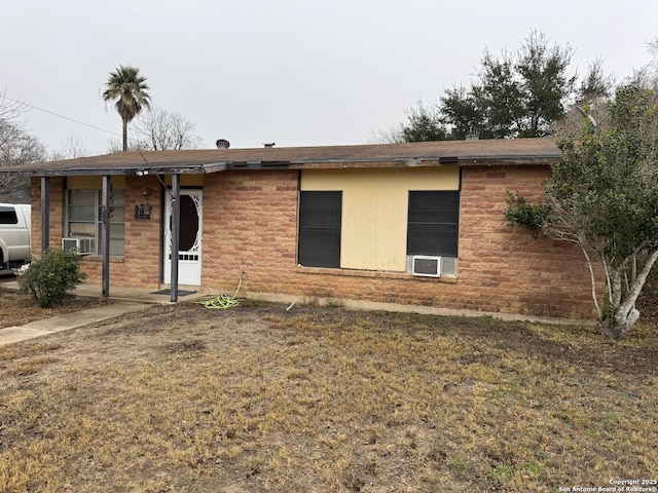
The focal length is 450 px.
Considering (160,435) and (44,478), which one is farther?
(160,435)

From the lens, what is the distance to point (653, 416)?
12.0ft

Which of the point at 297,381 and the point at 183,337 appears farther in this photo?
the point at 183,337

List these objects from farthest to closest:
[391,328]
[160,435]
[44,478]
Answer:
[391,328] → [160,435] → [44,478]

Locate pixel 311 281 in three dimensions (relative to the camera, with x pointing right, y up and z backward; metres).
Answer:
(-0.35, -0.69, -8.69)

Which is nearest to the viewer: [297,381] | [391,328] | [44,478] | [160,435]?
[44,478]

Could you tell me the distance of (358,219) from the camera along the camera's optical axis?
8.46m

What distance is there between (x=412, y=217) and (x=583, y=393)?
4.52 metres

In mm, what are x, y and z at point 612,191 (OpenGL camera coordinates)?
(3456, 671, -5473)

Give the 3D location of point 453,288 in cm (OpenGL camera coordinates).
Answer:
(219, -73, -788)

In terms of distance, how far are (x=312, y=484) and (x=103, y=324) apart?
5.40m

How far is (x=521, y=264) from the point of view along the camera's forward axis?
7453 millimetres

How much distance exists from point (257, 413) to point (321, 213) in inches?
215

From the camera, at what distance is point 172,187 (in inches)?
352

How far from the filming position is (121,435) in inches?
127

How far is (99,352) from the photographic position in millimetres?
5293

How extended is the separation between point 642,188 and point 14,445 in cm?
672

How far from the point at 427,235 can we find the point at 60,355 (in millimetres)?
5865

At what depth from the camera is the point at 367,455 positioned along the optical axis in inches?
118

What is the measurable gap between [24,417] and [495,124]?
79.1 ft

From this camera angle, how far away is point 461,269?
782cm

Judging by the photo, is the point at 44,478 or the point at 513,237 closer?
the point at 44,478

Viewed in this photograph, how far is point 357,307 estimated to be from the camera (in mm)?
8281
